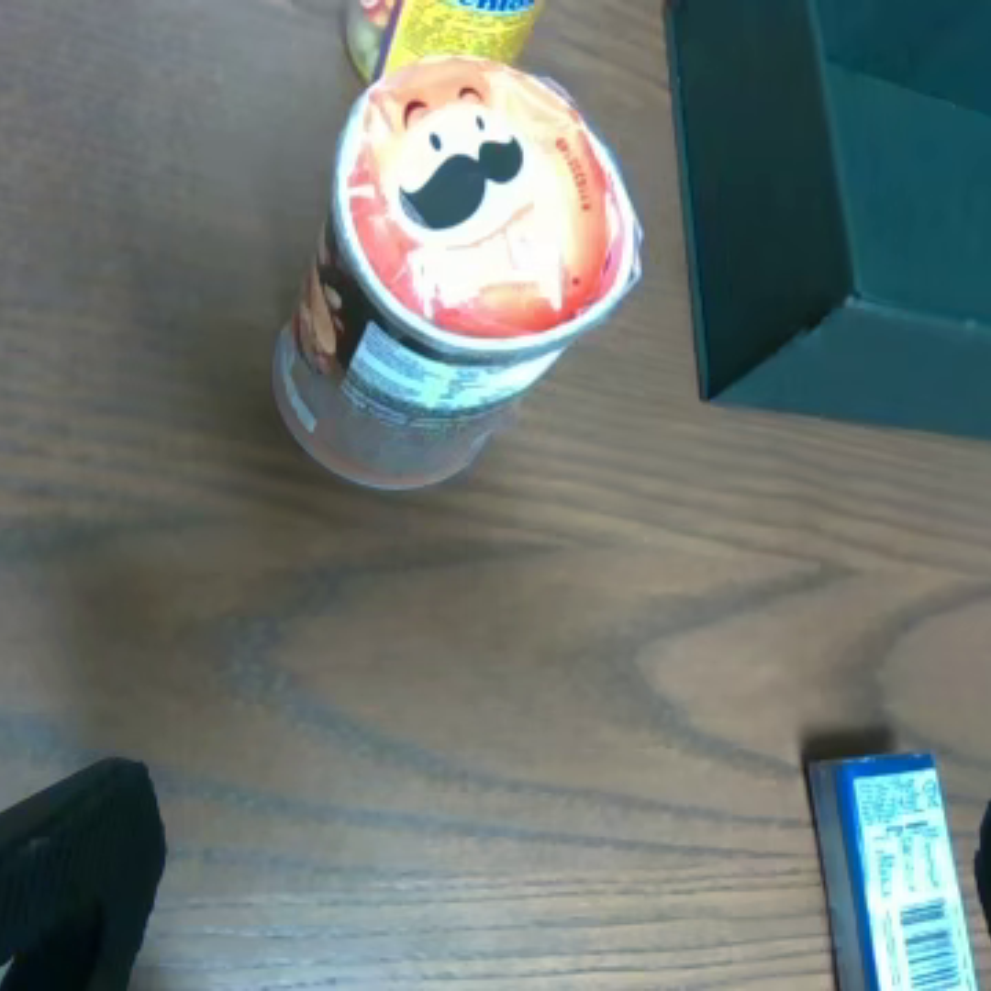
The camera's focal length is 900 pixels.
Fingertips: closer than 0.058 m to the can at column 480, row 246? Answer yes or no.
=> no
